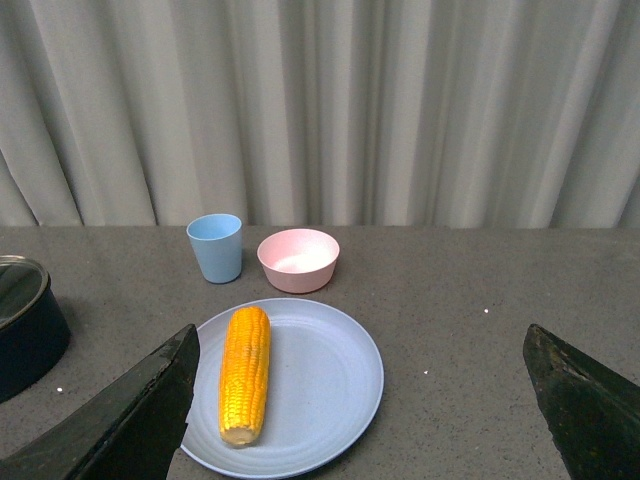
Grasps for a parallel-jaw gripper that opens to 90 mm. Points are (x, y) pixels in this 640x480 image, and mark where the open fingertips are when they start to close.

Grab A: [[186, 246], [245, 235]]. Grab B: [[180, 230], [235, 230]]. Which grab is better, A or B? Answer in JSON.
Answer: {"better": "A", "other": "finger_hits_object"}

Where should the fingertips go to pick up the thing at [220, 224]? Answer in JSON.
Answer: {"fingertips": [[185, 248], [247, 238]]}

